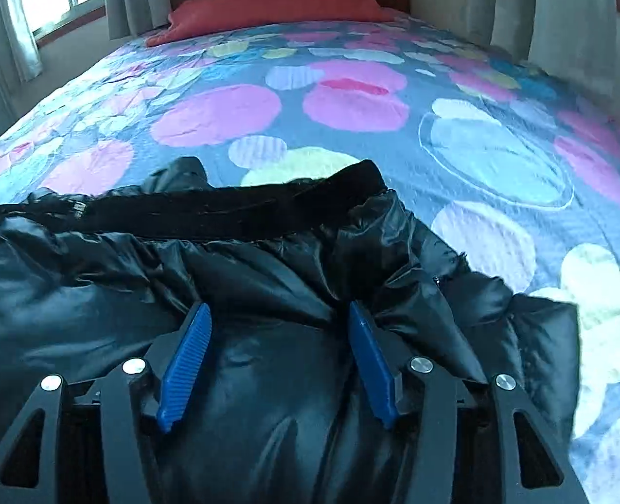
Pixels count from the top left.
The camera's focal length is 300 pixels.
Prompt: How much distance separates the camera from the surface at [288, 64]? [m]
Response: 0.400 m

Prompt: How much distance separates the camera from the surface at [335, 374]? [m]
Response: 0.112 m

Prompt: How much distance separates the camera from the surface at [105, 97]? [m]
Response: 0.421 m

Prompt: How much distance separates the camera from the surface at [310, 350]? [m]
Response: 0.119 m

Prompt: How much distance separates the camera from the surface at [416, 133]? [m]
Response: 0.254 m

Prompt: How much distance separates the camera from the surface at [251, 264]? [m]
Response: 0.128 m

